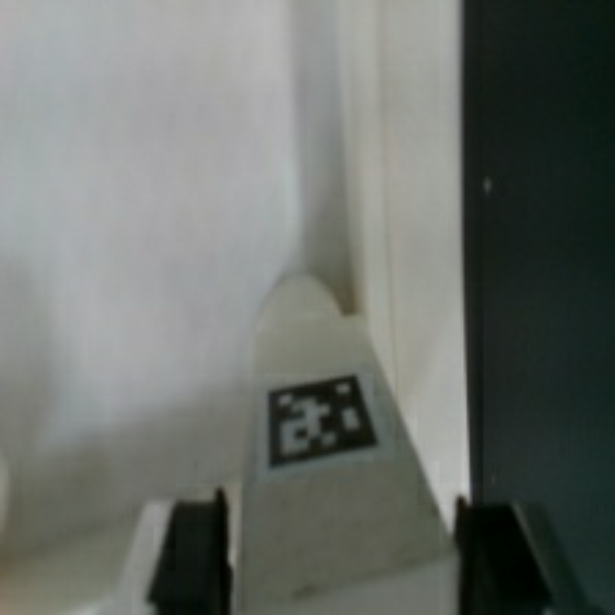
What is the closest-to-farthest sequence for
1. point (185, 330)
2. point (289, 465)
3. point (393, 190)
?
point (289, 465)
point (393, 190)
point (185, 330)

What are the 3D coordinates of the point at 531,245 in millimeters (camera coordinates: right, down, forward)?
(78, -11, 154)

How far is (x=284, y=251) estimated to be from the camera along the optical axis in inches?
5.56

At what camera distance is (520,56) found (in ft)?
0.47

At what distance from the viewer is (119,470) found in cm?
14.5

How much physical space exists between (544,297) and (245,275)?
107 millimetres

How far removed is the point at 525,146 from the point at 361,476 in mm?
107

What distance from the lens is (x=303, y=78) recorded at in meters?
0.13

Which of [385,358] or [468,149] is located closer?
[385,358]

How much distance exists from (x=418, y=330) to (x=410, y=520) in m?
0.06

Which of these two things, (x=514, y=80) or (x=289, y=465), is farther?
(x=514, y=80)

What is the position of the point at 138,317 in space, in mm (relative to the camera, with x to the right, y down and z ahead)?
(-55, 3, 139)

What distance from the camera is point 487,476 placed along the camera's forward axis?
165 millimetres

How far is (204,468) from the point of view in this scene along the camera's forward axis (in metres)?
0.15

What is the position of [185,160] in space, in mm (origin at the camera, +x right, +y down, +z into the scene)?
(-39, -25, 134)

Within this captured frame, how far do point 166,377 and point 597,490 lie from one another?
6.51 inches

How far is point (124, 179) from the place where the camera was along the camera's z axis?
5.22 inches

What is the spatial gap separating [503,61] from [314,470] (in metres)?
0.11

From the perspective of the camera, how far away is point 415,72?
0.371ft

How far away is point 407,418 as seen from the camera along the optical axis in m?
0.13

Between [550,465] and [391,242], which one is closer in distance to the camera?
[391,242]

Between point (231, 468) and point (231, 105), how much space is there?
6.8cm

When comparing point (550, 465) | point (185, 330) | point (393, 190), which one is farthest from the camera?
point (550, 465)
